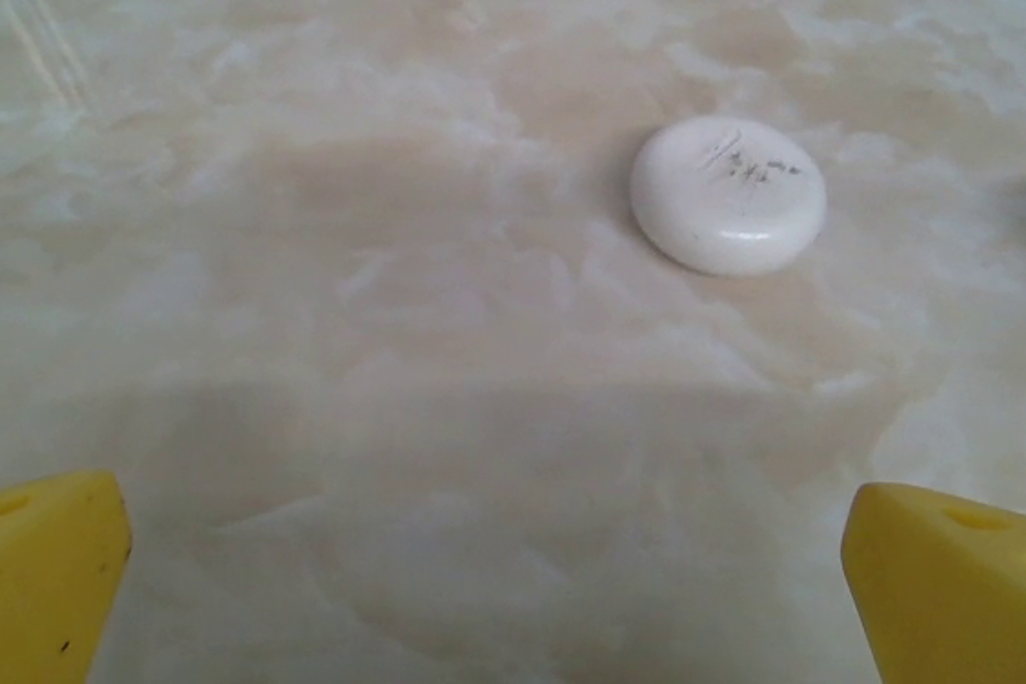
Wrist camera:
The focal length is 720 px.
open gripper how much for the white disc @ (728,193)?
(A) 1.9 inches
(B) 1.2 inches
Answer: (A)
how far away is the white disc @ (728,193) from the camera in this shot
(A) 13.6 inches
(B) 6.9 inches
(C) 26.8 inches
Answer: (B)
